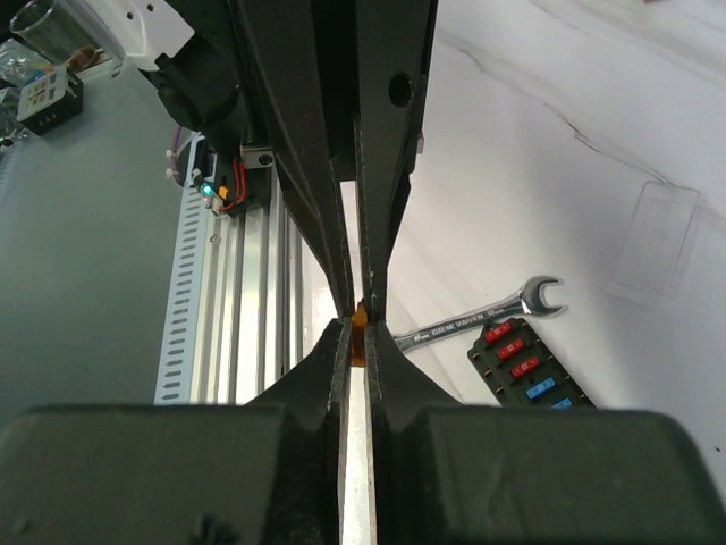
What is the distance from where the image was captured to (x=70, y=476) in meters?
0.030

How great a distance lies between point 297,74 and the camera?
12.7cm

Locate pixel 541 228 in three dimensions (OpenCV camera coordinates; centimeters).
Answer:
(14.9, -4.0, 37.9)

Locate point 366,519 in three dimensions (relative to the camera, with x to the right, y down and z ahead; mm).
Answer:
(0, 179, 324)

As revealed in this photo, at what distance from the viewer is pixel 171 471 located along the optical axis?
1.20 inches

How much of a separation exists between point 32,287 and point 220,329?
11.93 inches

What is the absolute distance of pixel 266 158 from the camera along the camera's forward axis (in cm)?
20.3

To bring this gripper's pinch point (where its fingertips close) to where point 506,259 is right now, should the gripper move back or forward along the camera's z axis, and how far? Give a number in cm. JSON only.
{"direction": "forward", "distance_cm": 22.8}

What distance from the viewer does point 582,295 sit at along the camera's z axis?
1.128 feet

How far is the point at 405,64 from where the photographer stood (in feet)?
0.433

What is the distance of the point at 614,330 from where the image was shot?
1.068 ft

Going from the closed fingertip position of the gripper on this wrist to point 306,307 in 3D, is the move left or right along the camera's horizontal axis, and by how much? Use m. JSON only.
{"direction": "left", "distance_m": 0.050}

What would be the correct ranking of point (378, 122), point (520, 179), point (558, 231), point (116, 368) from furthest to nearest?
point (116, 368) → point (520, 179) → point (558, 231) → point (378, 122)

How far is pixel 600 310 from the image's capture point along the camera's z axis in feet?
1.099

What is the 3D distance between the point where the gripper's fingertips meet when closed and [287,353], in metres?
0.270

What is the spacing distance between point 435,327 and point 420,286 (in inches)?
1.67

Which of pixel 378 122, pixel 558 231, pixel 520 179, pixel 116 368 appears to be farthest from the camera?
pixel 116 368

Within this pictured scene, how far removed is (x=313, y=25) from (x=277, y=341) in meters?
0.324

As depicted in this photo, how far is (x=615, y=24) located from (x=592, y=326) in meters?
0.329

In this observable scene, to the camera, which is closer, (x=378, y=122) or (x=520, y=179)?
(x=378, y=122)

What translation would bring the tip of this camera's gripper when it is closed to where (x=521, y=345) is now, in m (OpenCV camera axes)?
(0.113, 0.031, 0.159)

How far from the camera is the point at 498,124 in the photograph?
0.443 metres

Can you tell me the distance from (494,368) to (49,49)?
86.1 cm

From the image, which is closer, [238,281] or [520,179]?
[520,179]

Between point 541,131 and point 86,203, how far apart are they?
1.878 ft

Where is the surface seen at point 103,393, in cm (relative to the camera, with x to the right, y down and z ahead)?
(-26.4, 11.9, 44.5)

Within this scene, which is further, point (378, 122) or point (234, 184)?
point (234, 184)
